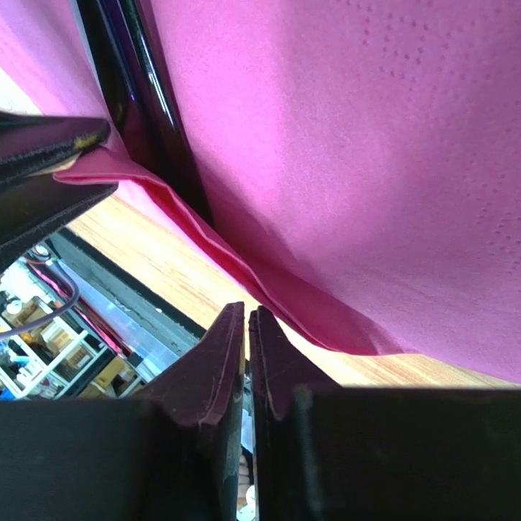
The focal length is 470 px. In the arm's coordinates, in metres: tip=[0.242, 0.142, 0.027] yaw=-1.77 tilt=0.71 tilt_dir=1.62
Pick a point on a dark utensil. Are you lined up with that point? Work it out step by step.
Dark utensil: at (137, 98)
Going straight down, the gripper lands at: (279, 273)
Offset right in the picture ≈ -0.046 m
Offset up in the picture ≈ 0.052 m
Picture right, in the arm's axes = (cos(yaw), sin(yaw)) = (cos(-1.77), sin(-1.77)) = (-0.198, -0.980)
Picture up, in the arm's axes = (-sin(yaw), cos(yaw)) = (0.980, -0.198)
Move = offset right × picture right + offset up × picture up = -0.046 × (-0.198, -0.980) + 0.052 × (0.980, -0.198) = (0.060, 0.035) m
New position = tip + move = (0.242, 0.142) + (0.060, 0.035) = (0.302, 0.177) m
Distance to move = √(0.060² + 0.035²) = 0.069 m
Lined up (within 0.02 m)? 0.069 ≥ 0.02, so no
